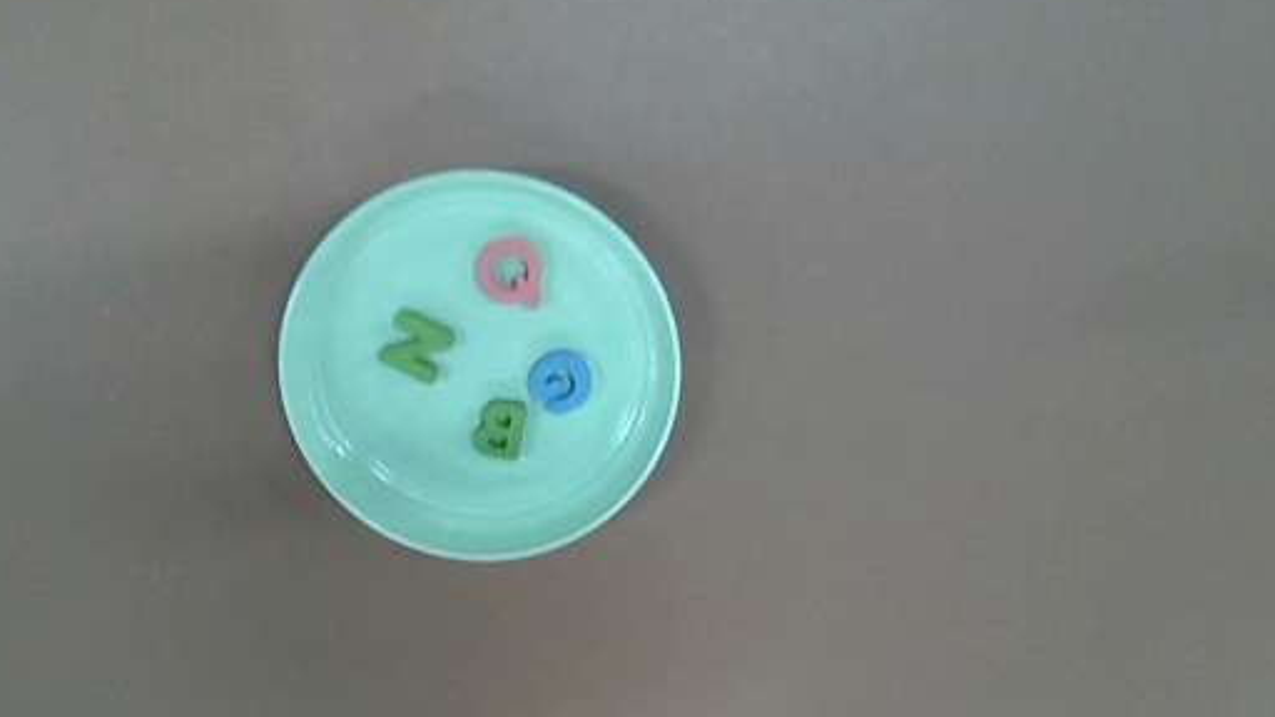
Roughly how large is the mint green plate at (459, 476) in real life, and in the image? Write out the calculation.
Physical size ≈ 19.6 cm
Edges: (280, 364), (678, 364)
Size in pixels = 678 - 280 = 398 px
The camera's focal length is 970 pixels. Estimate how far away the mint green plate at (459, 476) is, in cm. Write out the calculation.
Depth = focal length × physical size / size in pixels = 970 × 19.6 / 398 = 47.8 cm
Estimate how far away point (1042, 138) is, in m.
0.47
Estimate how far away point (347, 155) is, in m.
0.46
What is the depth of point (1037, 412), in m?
0.51
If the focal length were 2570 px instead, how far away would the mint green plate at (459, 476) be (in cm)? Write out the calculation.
Depth = focal length × physical size / size in pixels = 2570 × 19.6 / 398 = 126.6 cm
